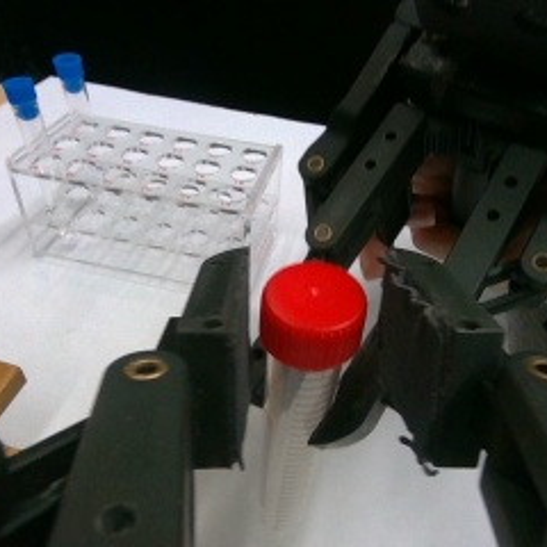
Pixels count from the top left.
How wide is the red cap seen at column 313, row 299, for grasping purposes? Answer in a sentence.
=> The width of the red cap seen at column 313, row 299 is 2.0 cm.
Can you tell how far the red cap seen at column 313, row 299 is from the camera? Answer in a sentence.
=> From the viewpoint of this photo, the red cap seen at column 313, row 299 is 9.8 cm away.
